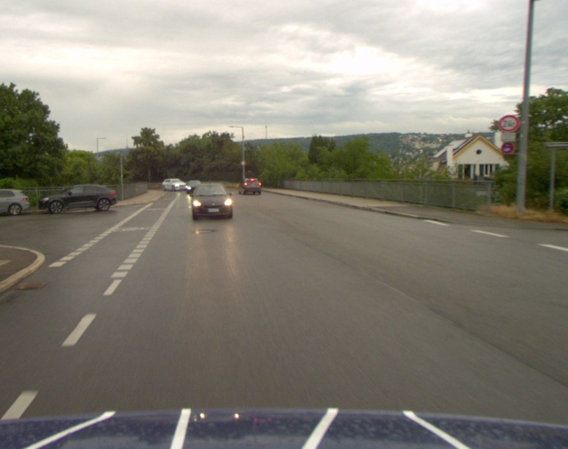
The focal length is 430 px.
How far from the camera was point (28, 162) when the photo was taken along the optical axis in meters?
25.2

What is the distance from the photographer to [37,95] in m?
27.4

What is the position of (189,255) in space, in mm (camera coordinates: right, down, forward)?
(-2284, 723, 9948)

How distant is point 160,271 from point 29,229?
10.6 meters

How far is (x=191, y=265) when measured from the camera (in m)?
8.91

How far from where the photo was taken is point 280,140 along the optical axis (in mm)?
76741

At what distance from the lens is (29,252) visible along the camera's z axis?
1061 cm

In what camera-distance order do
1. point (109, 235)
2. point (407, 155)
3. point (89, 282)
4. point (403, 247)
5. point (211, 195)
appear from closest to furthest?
point (89, 282)
point (403, 247)
point (109, 235)
point (211, 195)
point (407, 155)

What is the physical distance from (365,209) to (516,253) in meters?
11.7

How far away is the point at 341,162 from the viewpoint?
5416cm

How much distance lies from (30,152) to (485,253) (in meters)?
26.7

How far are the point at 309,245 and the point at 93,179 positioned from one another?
53.3m

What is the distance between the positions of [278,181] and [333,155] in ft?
25.7

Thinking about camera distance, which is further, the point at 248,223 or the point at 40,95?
the point at 40,95

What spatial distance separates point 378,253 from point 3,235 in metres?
12.7

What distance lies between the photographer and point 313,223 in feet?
53.6

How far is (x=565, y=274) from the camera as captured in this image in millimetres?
8764

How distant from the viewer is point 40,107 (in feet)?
87.7

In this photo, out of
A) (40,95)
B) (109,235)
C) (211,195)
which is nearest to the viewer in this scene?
(109,235)

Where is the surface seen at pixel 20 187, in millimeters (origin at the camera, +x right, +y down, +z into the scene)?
(-16687, -2263, 24287)

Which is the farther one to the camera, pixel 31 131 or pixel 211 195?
pixel 31 131

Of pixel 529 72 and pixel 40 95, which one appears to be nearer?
pixel 529 72

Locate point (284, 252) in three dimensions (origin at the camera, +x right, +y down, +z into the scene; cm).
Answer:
(-14, 62, 1035)
